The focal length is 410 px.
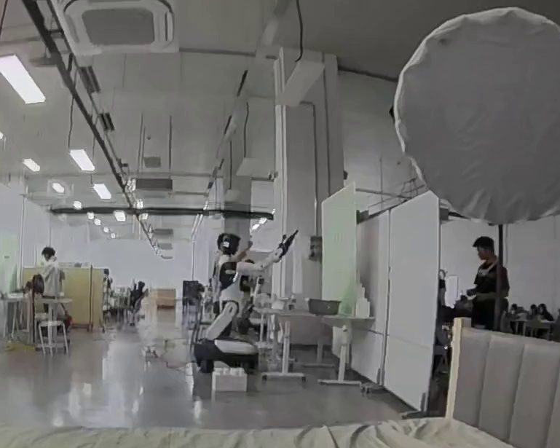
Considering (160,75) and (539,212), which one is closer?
(539,212)

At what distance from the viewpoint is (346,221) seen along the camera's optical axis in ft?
15.299

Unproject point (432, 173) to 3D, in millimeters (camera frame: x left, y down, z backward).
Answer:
(-593, -218, -1596)

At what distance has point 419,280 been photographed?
3335 mm

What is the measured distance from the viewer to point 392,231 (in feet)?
13.071

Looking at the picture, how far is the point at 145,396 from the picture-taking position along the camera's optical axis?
3.206 meters

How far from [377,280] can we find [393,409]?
4.588ft

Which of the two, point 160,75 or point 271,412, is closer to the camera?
point 271,412

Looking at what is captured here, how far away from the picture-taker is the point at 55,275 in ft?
19.957

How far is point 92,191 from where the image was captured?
7496 millimetres

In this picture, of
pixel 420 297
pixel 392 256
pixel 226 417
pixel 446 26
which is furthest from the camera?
pixel 392 256

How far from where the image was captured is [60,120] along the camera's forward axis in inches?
275.18

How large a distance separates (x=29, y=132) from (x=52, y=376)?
5.421 meters

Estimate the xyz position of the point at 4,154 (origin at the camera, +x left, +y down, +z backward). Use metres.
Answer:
(5.129, -1.684, -6.883)

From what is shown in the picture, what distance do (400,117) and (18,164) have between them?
7779mm

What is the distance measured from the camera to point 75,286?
654.8 centimetres

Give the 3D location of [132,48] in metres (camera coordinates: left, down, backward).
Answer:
(1.292, -1.770, -3.712)

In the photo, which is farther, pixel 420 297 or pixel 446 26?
pixel 420 297

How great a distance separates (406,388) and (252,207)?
5.223 metres

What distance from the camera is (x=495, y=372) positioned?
4.115 ft

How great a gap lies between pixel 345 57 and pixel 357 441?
22.598 feet

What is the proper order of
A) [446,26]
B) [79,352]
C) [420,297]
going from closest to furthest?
1. [446,26]
2. [420,297]
3. [79,352]

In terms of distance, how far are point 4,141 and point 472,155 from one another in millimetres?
8102
